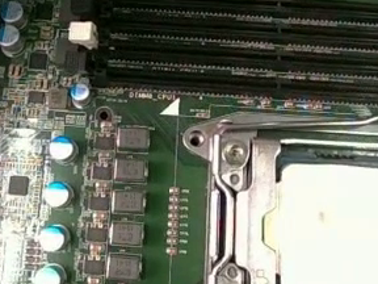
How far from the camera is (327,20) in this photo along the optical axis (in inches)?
7.44

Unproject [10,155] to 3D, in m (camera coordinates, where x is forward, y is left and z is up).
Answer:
(0.174, 0.061, -0.005)

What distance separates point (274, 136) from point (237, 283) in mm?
49

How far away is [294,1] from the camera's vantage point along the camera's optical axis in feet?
0.622

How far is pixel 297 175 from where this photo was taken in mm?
174

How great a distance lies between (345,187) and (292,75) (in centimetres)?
4.2

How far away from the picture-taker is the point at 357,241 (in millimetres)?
172

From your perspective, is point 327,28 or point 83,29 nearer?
point 83,29

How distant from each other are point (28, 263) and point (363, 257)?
107mm

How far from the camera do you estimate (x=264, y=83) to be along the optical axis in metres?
0.184

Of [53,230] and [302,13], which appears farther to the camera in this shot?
[302,13]

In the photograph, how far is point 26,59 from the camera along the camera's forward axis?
18.0 cm

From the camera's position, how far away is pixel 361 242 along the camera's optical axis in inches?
6.75

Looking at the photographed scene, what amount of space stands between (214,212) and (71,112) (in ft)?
0.194

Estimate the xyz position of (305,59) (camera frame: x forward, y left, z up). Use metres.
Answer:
(0.186, -0.041, 0.029)

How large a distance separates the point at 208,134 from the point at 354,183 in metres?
0.050

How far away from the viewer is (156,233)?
174mm

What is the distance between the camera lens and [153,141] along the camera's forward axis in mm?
179

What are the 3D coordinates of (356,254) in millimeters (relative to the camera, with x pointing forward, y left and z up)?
(171, -52, -35)

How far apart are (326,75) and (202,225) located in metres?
0.068
